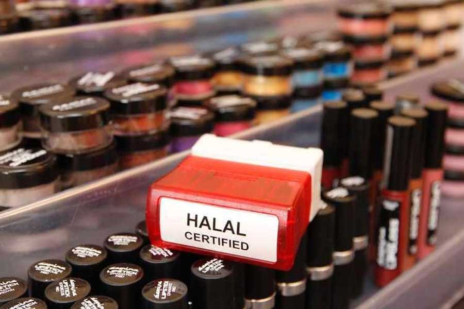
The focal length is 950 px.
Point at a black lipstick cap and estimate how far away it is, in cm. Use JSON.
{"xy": [398, 153], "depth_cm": 57.9}
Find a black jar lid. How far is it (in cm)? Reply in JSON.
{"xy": [75, 114], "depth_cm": 51.9}
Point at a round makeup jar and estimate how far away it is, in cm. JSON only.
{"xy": [76, 125], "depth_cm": 52.1}
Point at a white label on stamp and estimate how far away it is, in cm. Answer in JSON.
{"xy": [219, 229], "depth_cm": 46.5}
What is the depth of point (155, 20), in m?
0.670
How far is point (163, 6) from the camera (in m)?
0.683
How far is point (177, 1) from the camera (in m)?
0.685
